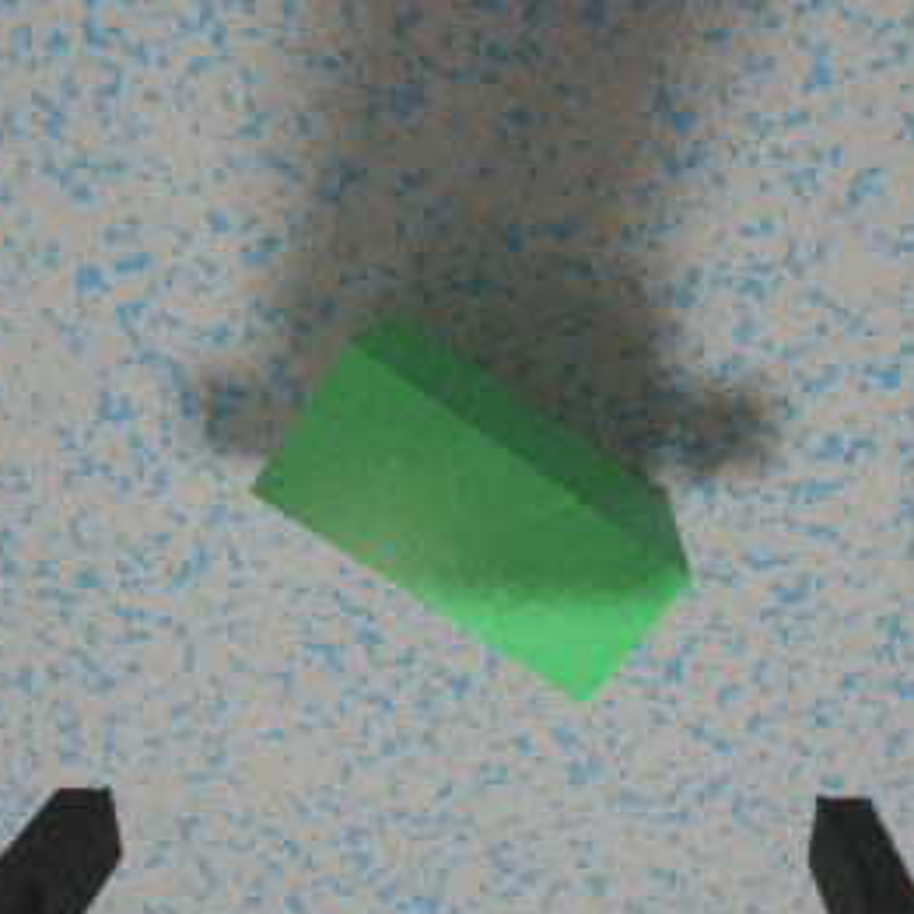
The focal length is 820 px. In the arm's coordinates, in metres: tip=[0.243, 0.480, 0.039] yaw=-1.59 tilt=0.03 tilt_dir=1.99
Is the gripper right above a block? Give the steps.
Block: pixel (478, 506)
Spot straight below the gripper: (512, 566)
Error right in the image ≈ -0.007 m
Error up in the image ≈ 0.015 m
Image right, in the arm's axes = (cos(yaw), sin(yaw)) = (cos(-1.59), sin(-1.59)) = (-0.019, -1.000)
Image up, in the arm's axes = (-sin(yaw), cos(yaw)) = (1.000, -0.019)
Move = error right × image right + error up × image up = -0.007 × (-0.019, -1.000) + 0.015 × (1.000, -0.019) = (0.015, 0.007) m
New position = tip + move = (0.243, 0.480) + (0.015, 0.007) = (0.258, 0.487) m
Distance to move = √(0.015² + 0.007²) = 0.017 m
Lined up (within 0.02 m)? 0.017 < 0.02, so yes
